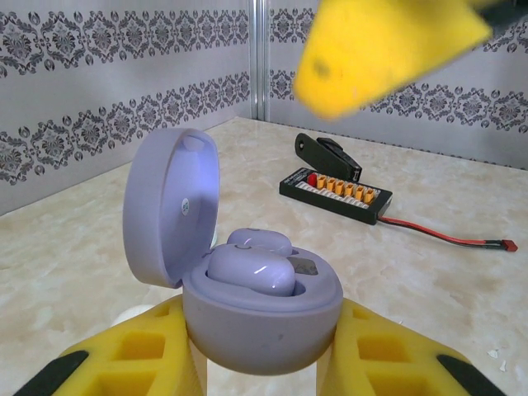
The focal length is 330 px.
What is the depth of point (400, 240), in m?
0.376
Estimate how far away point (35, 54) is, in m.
0.422
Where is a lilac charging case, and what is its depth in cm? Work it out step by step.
Location: (256, 333)
Edges: (131, 165), (314, 361)
Apparent span = sqrt((314 - 131)**2 + (361 - 165)**2) = 268 px
True span ~ 5.7 cm
Distance = focal length * true span / apparent span = 330 * 5.7 / 268 = 7.0 cm
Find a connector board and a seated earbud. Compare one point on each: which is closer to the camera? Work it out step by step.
Connector board: at (358, 201), depth ~ 42.0 cm
Seated earbud: at (252, 267), depth ~ 7.4 cm
Compare the depths: 7.4 < 42.0
Closer to the camera: seated earbud
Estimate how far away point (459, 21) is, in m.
0.098
